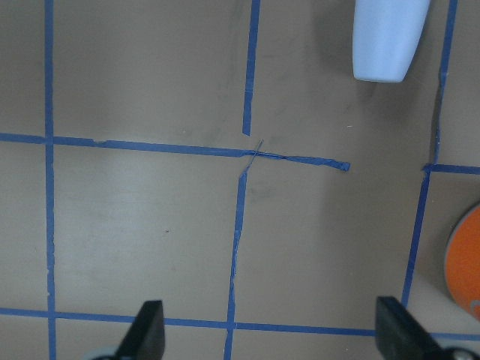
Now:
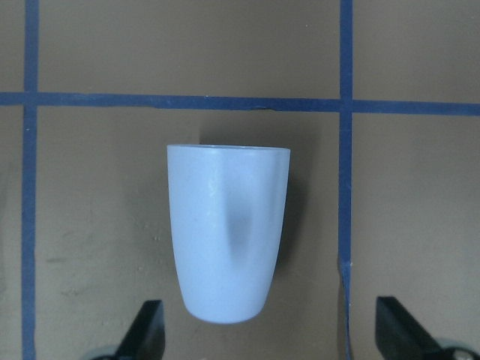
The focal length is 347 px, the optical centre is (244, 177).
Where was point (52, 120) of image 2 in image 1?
out of view
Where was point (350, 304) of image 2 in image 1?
[443, 100]
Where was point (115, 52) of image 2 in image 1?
out of view
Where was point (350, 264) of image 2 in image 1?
[447, 74]
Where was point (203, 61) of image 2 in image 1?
out of view
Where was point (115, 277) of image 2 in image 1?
[303, 70]
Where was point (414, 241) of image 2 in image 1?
out of view
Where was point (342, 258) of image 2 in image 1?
[442, 69]
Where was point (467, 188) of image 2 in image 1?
out of view
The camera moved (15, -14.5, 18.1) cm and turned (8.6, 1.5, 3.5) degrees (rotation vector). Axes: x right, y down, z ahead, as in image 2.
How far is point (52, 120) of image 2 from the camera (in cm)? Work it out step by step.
In image 1: out of view, so can't triangulate
Depth by eye ≈ 25.4 cm
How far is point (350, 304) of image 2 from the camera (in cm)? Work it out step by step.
In image 1: (443, 100)
Lens distortion: small
Without the rotation = (443, 100) rotated by (-8.6, -1.5, -3.5) degrees = (423, 143)
Parallax in y = 143 − 304 = -161 px
Pixels from centre = 143 − 177 = -34 px
Depth = (focal length × move down − pixels from centre × move ahead) / parallax = (347 × (-14.5) − (-34) × 18.1) / (-161) = (-5031.5 − (-615.4)) / (-161) = -4416.1 / (-161) = 27.4 cm
